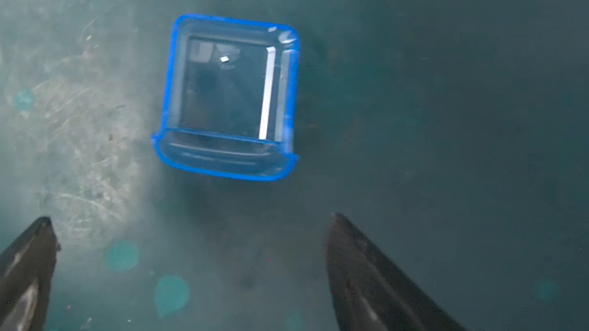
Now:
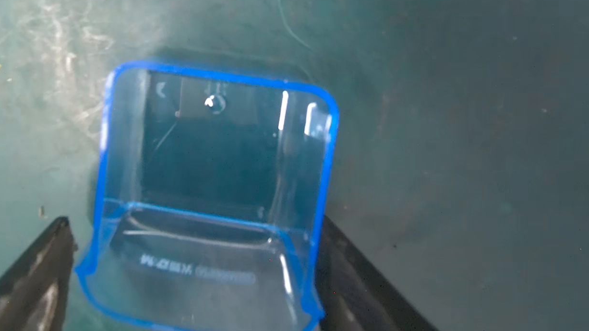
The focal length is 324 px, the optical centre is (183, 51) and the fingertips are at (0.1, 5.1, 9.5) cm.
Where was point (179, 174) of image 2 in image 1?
[205, 109]
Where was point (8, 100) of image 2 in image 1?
[93, 59]
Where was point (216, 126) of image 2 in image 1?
[229, 74]
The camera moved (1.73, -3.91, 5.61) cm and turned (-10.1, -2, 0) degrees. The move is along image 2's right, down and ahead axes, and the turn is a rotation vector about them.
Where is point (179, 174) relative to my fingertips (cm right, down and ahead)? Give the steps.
Same point in image 1: (205, 109)
Lens distortion: small
With the camera's turn undone = (205, 109) rotated by (10.1, 2, 0) degrees = (216, 51)
Parallax in y = 51 - 174 = -123 px
Pixels from centre = 51 - 51 = 0 px
Depth = (focal length * move down - pixels from centre * move ahead) / parallax = (324 * (-3.91) - 0 * 5.61) / (-123) = (-1266.84 - 0) / (-123) = -1266.84 / (-123) = 10.3 cm
Right of the camera ~ -0.1 cm
Down from the camera ~ 3.6 cm
Offset = (right, down, depth) - fingertips = (-0.1, 3.6, 10.3) - (0.1, 5.1, 9.5) = (-0.2, -1.5, 0.8) cm
Between the fingers? maybe
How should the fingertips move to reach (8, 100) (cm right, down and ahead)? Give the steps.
Same point in image 1: (93, 59)
Lens distortion: small
With the camera's turn undone = (93, 59) rotated by (10.1, 2, 0) degrees = (104, 2)
Parallax in y = 2 - 100 = -98 px
Pixels from centre = 2 - 51 = -49 px
Depth = (focal length * move down - pixels from centre * move ahead) / parallax = (324 * (-3.91) - (-49) * 5.61) / (-98) = (-1266.84 - (-274.89)) / (-98) = -991.95 / (-98) = 10.1 cm
Right of the camera = (x - centre x) * depth / focal length = (8 - 183) * 10.1 / 324 = -5.5 cm
Down from the camera = (y - centre y) * depth / focal length = (100 - 51) * 10.1 / 324 = 1.5 cm
Offset = (right, down, depth) - fingertips = (-5.5, 1.5, 10.1) - (0.1, 5.1, 9.5) = (-5.6, -3.6, 0.6) cm
Between the fingers? no
